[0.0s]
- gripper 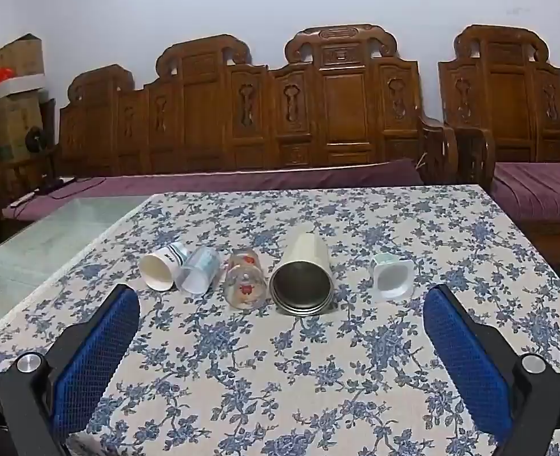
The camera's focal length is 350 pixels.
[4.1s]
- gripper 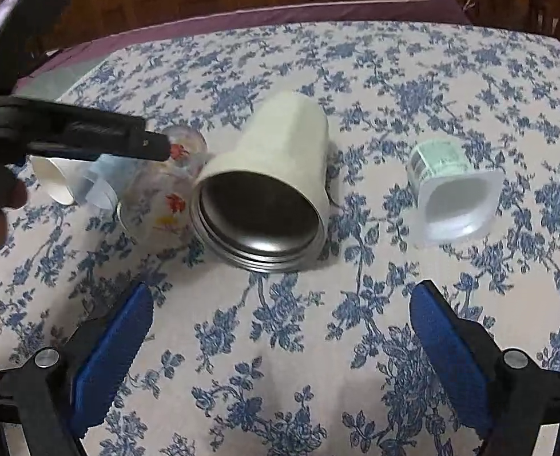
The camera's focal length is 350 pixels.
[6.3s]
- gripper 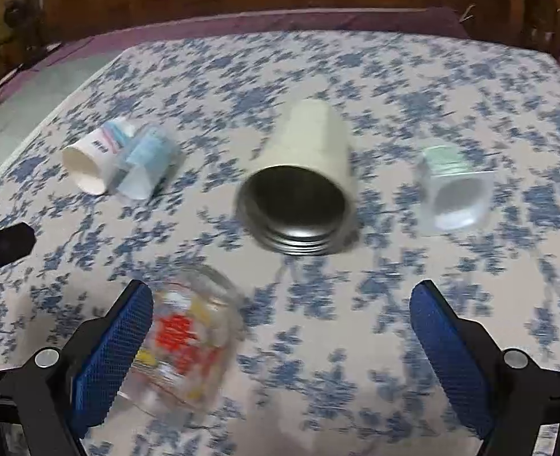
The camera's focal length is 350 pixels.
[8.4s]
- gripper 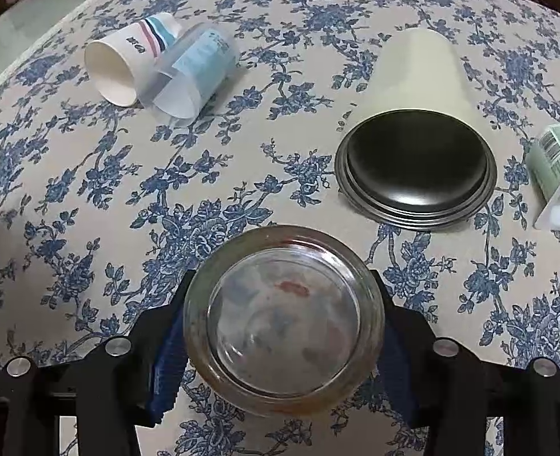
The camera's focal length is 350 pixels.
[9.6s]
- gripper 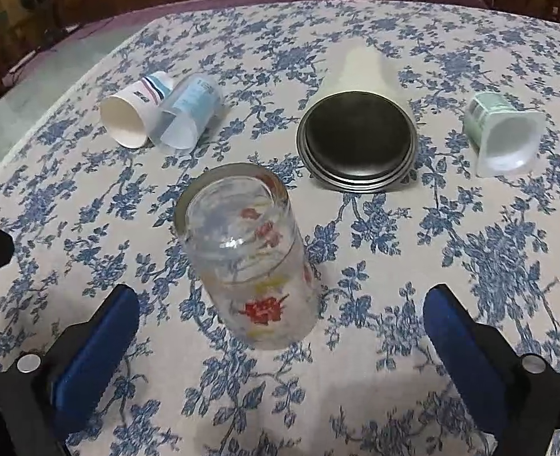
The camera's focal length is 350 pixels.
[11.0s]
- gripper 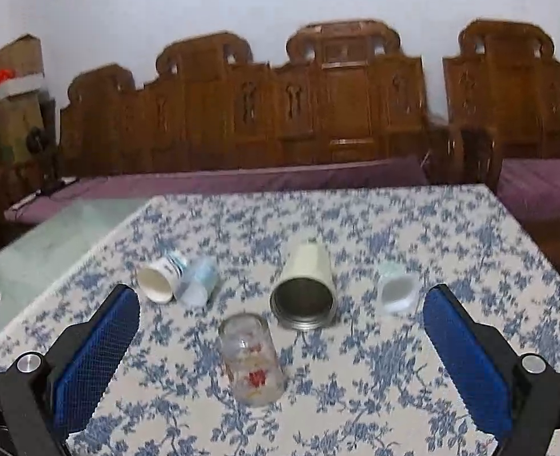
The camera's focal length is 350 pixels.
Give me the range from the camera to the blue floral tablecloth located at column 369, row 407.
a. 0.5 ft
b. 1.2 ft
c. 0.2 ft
b.
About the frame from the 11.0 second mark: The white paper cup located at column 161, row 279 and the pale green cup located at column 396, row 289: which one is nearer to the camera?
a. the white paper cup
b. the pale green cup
b.
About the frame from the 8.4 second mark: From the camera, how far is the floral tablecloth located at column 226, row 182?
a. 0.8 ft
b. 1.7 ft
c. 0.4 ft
a.
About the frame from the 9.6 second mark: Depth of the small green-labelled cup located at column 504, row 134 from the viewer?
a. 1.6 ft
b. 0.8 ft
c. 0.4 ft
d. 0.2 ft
b.
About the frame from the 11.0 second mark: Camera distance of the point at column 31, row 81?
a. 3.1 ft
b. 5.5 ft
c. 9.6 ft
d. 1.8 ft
b.
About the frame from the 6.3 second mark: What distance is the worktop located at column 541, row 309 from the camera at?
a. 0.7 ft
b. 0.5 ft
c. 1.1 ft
a.
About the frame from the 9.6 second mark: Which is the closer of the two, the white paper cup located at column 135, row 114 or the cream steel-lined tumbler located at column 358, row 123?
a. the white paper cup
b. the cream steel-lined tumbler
b.
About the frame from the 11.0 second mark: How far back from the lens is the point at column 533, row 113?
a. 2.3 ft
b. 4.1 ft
b.
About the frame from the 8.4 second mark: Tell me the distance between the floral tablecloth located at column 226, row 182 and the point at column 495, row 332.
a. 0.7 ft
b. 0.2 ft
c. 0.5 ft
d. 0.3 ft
a.
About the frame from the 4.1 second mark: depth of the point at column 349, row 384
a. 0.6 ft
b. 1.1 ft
a.
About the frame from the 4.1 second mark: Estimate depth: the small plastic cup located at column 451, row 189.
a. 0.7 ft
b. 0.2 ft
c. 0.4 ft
a.
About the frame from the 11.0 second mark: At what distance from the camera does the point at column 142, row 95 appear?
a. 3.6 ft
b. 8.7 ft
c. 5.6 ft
c.
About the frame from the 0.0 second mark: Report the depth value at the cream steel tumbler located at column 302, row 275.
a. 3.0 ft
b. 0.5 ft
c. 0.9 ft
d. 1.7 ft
d.
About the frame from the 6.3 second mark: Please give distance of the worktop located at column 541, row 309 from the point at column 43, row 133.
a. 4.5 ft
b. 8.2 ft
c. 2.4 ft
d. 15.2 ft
c.
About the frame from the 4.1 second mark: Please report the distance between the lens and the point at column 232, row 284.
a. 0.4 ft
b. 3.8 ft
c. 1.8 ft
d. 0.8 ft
d.
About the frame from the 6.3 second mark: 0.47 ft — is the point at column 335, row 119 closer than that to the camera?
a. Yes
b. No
b.
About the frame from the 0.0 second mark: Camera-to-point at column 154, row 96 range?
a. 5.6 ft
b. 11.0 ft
a.
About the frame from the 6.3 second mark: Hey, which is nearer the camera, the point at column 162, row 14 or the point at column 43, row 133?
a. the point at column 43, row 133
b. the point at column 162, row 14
a.
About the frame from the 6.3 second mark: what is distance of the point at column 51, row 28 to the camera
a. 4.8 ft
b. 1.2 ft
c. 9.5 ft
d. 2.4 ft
a.
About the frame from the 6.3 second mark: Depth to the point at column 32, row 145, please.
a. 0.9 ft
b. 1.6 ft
b.
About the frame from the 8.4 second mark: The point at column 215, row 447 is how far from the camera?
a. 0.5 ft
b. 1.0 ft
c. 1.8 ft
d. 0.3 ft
a.
